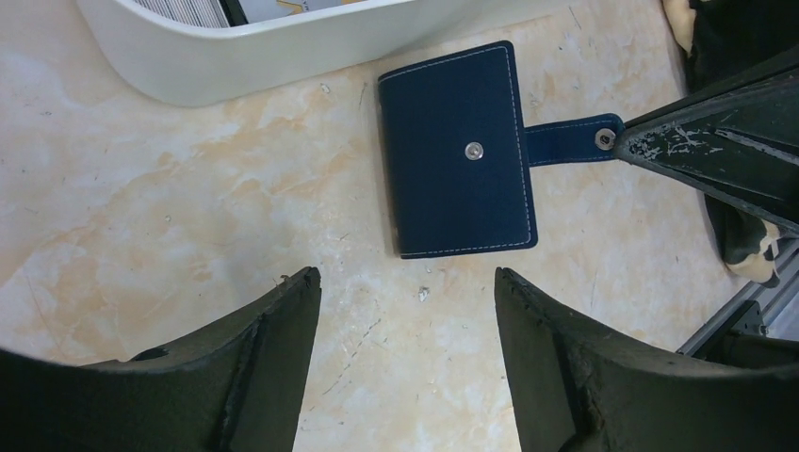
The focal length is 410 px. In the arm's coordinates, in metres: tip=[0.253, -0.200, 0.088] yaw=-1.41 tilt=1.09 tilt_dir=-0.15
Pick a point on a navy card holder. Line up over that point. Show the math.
Navy card holder: pixel (462, 150)
Spot straight below the gripper: (332, 279)
Gap right in the picture ≈ 0.050 m
Gap up in the picture ≈ 0.065 m
Picture right, in the arm's axes = (cos(yaw), sin(yaw)) = (cos(-1.41), sin(-1.41)) = (0.160, -0.987)
Picture up, in the arm's axes = (-sin(yaw), cos(yaw)) = (0.987, 0.160)
Move = gap right × picture right + gap up × picture up = 0.050 × (0.160, -0.987) + 0.065 × (0.987, 0.160) = (0.072, -0.039) m
Goal = tip + move = (0.253, -0.200) + (0.072, -0.039) = (0.325, -0.239) m
Distance to move = √(0.072² + (-0.039)²) = 0.082 m
Already lined up (within 0.02 m)? 0.082 ≥ 0.02, so no
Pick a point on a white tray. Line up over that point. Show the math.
White tray: pixel (195, 66)
Spot straight below the gripper: (332, 279)
Gap right in the picture ≈ -0.073 m
Gap up in the picture ≈ 0.071 m
Picture right, in the arm's axes = (cos(yaw), sin(yaw)) = (cos(-1.41), sin(-1.41)) = (0.160, -0.987)
Picture up, in the arm's axes = (-sin(yaw), cos(yaw)) = (0.987, 0.160)
Move = gap right × picture right + gap up × picture up = -0.073 × (0.160, -0.987) + 0.071 × (0.987, 0.160) = (0.058, 0.083) m
Goal = tip + move = (0.253, -0.200) + (0.058, 0.083) = (0.311, -0.117) m
Distance to move = √(0.058² + 0.083²) = 0.101 m
Already lined up (within 0.02 m)? 0.101 ≥ 0.02, so no
